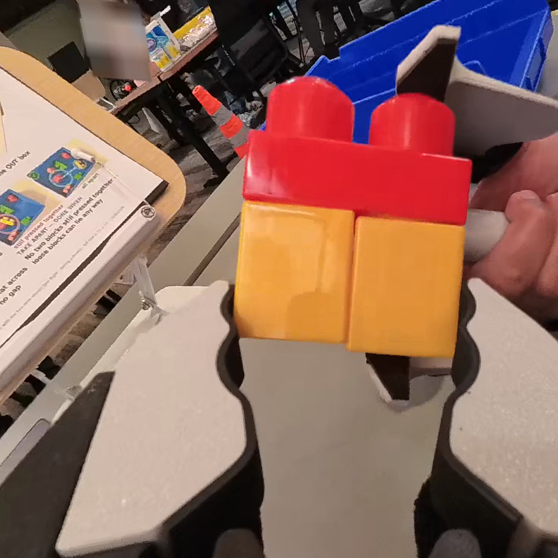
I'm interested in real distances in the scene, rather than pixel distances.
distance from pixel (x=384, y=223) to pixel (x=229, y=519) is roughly 0.079 metres
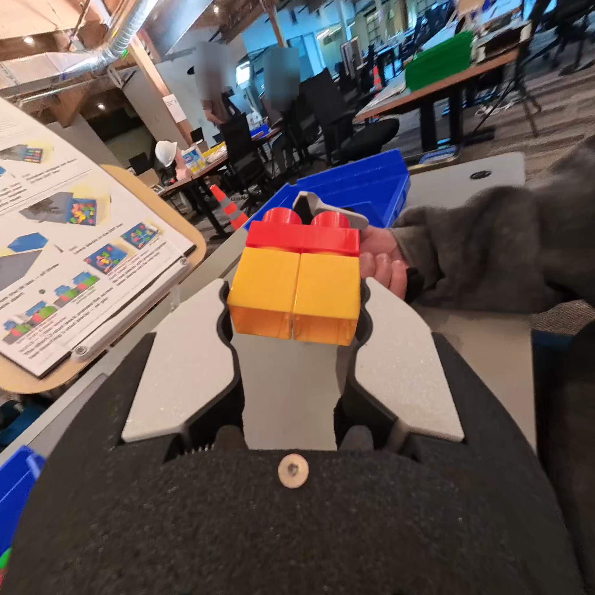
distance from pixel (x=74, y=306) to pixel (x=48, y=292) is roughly 0.036 metres
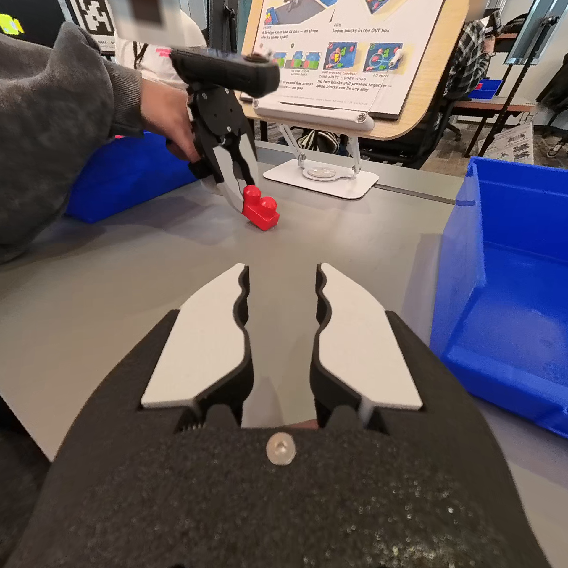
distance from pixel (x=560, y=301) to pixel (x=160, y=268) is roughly 0.454 metres
